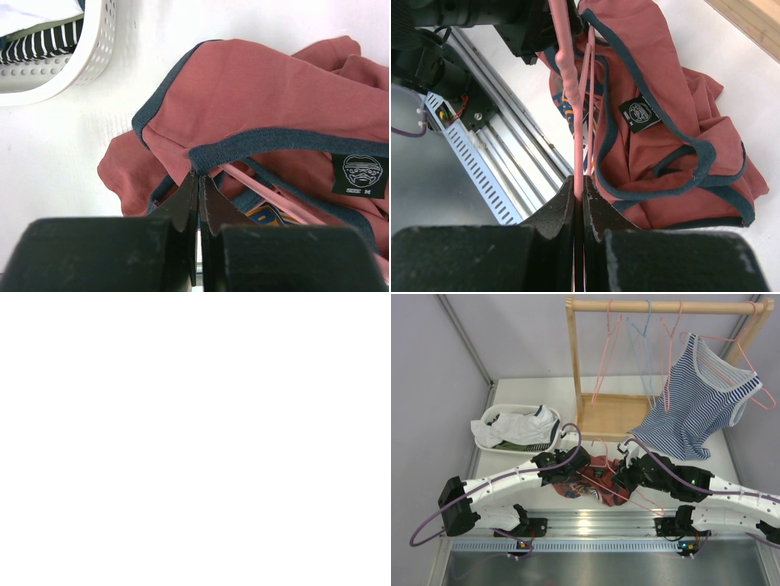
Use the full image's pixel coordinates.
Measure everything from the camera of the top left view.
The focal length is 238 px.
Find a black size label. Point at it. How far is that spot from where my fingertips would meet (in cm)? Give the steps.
Where the fingertips would meet: at (199, 177), depth ≈ 14.9 cm
Black size label: at (360, 175), depth ≈ 16.8 cm
Forward = object depth − fingertip depth = 16.8 − 14.9 = 1.9 cm
Right of the fingertips ≈ 11.5 cm
Down from the fingertips ≈ 0.2 cm
Total distance = √(forward² + right² + down²) = √(1.9² + 11.5² + 0.2²) = 11.7 cm
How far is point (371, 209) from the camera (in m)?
0.17
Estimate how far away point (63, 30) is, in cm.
21.7
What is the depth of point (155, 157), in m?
0.22
